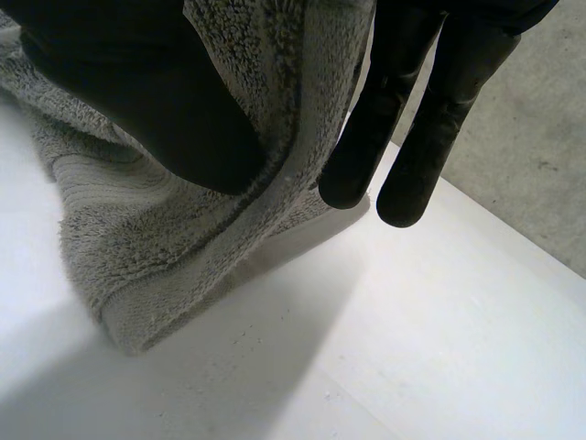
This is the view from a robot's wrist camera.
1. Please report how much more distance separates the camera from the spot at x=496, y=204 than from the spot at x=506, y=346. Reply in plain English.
In this image, the spot at x=496, y=204 is behind the spot at x=506, y=346 by roughly 338 millimeters.
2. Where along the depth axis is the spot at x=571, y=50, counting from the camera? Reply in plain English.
From where the picture was taken, the spot at x=571, y=50 is about 509 millimeters away.
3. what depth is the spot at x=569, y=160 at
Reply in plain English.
The estimated depth of the spot at x=569, y=160 from the camera is 547 millimeters.
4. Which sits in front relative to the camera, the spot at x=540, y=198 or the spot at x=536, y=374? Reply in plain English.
Comparing the spot at x=540, y=198 and the spot at x=536, y=374, the smaller distance from the camera belongs to the spot at x=536, y=374.
